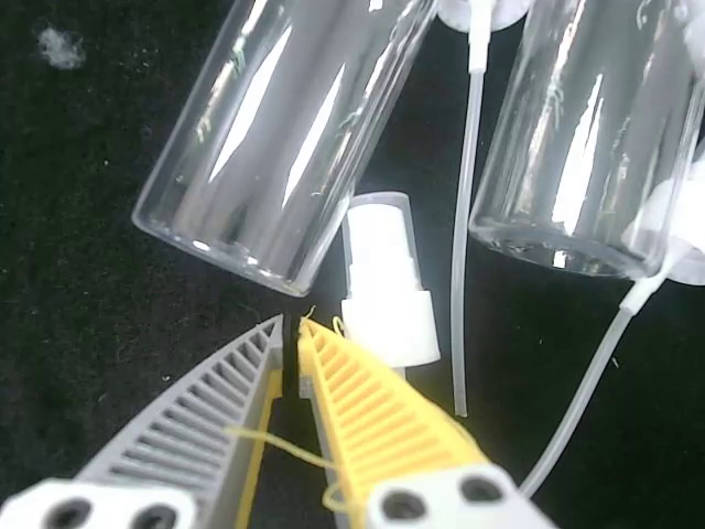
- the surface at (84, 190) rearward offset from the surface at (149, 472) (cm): 5.6
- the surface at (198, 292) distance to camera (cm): 13.6
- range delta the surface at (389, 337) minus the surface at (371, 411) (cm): 2.4
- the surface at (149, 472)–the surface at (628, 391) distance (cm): 12.3
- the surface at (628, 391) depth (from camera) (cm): 13.7
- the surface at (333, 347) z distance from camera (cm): 11.5
